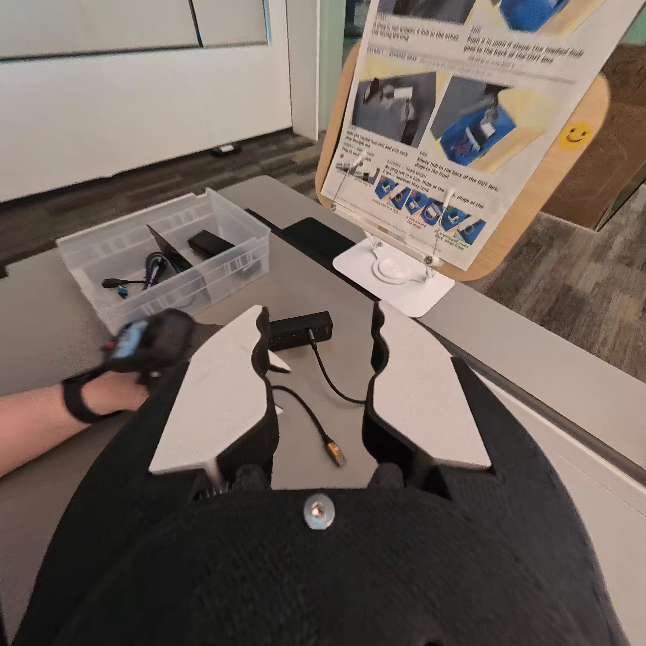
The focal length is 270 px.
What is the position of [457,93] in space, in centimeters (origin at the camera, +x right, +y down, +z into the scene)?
(16.0, -27.4, 32.3)

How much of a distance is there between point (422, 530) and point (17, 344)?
2.109 feet

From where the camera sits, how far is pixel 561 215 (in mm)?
2118

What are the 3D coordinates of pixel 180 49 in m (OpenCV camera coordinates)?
(-1.155, -2.213, 2.191)

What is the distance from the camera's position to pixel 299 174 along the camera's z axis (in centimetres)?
253.4

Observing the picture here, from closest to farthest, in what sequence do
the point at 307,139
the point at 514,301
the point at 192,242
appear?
1. the point at 192,242
2. the point at 514,301
3. the point at 307,139

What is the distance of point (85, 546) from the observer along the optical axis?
4.9 cm

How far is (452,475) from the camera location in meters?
0.060

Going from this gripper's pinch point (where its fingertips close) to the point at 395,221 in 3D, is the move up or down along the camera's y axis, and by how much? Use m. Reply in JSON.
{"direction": "up", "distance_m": 0.148}

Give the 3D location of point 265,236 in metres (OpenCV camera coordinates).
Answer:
(-0.104, -0.156, 0.489)

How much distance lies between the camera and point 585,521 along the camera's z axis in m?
0.317

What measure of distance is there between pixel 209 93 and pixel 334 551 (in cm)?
340.3

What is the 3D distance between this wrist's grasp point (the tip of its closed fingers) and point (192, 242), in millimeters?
537

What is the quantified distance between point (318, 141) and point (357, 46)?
3.242 metres

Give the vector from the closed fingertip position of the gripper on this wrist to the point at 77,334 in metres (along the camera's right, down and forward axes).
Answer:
(-0.409, 0.027, 0.308)

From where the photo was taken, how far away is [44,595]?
4.4cm

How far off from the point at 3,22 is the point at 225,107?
1429 mm

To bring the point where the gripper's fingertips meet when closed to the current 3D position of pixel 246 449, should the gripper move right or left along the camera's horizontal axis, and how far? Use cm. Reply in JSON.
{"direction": "left", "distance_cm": 1.8}

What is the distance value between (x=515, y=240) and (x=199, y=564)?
1.351ft

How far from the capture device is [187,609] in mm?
40

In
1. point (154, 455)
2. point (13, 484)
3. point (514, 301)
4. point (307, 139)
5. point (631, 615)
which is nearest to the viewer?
point (154, 455)

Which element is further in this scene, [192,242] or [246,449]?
[192,242]

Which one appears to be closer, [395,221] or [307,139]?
[395,221]

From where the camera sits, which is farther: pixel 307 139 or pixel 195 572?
pixel 307 139

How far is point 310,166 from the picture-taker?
8.729 ft

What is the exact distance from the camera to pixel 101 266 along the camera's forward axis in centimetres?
50.5

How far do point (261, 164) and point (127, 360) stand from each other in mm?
2941
